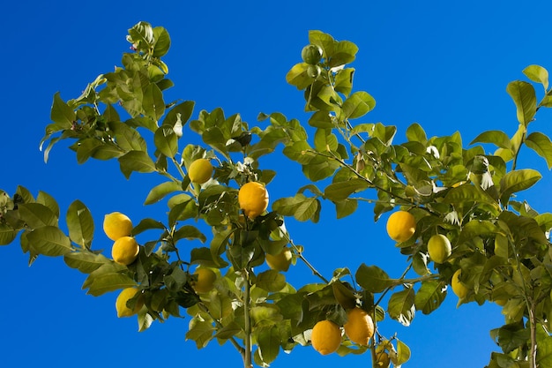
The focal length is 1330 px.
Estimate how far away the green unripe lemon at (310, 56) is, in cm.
318.7
